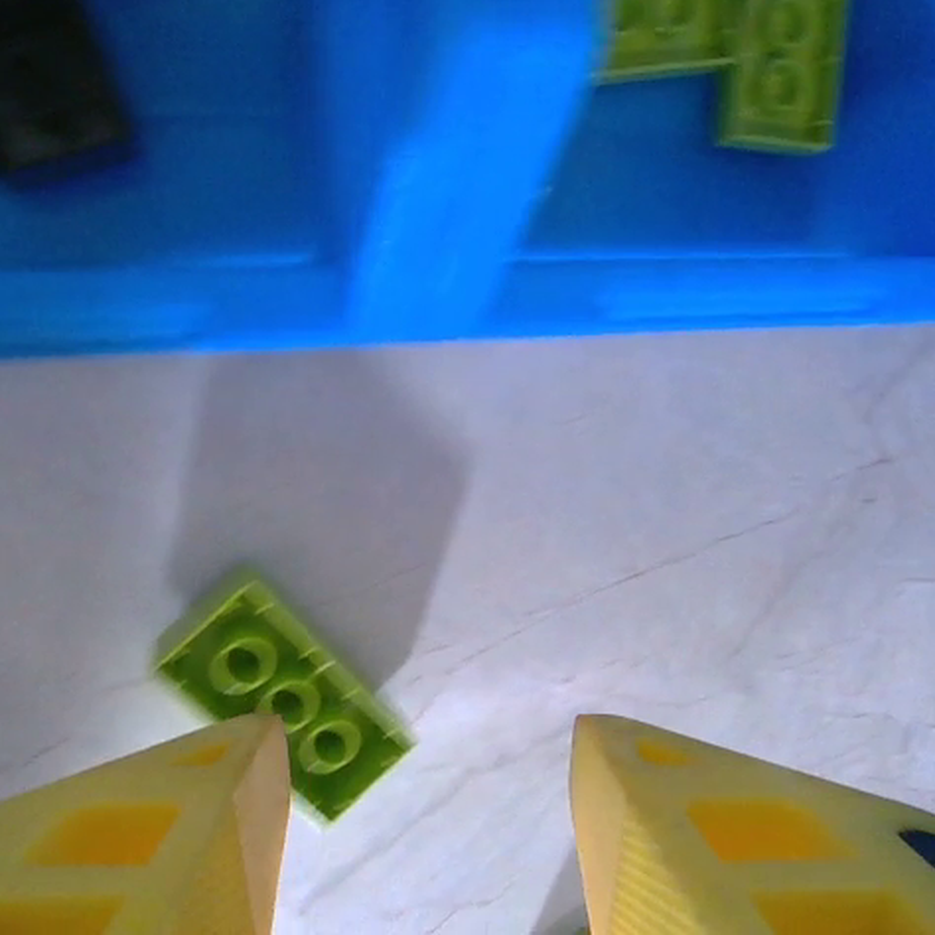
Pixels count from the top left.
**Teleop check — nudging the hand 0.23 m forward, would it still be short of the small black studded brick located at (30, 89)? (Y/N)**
N

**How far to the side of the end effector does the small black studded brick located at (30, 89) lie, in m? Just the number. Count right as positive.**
-0.079

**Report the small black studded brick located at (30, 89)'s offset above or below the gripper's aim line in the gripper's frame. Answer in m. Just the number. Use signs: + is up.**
0.072

